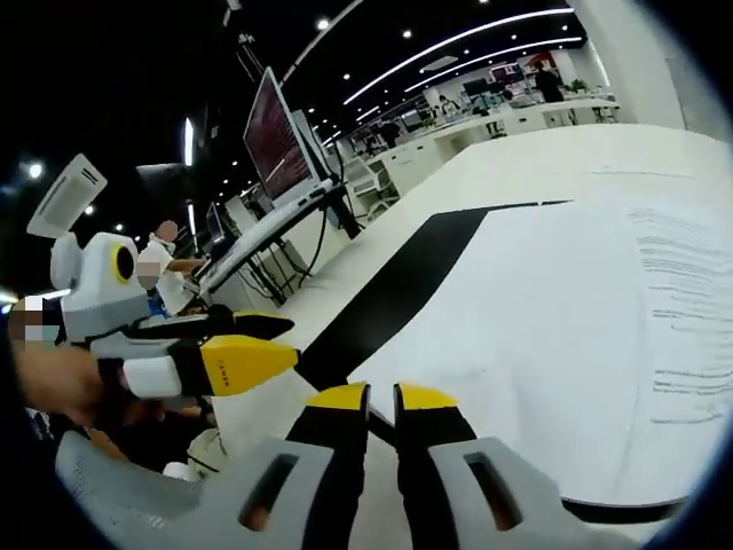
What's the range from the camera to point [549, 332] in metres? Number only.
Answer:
0.124
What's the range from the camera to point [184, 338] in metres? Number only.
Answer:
0.134
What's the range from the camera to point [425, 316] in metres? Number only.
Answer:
0.206
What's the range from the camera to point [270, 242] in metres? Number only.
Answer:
0.354
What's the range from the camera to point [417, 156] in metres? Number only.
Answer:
2.301
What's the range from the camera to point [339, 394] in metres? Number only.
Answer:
0.095
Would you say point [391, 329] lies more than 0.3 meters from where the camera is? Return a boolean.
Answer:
False
